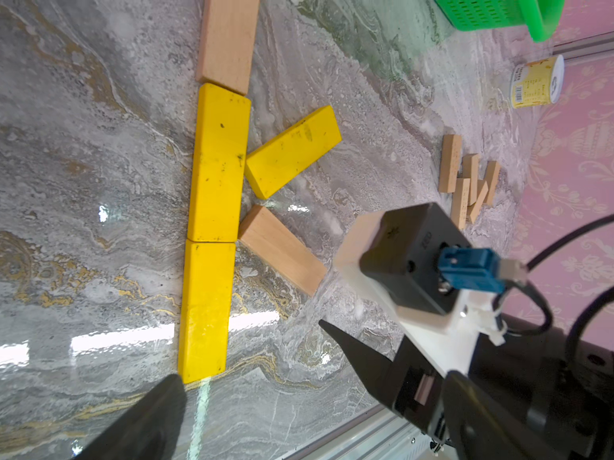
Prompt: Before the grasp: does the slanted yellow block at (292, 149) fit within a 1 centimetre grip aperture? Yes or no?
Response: No

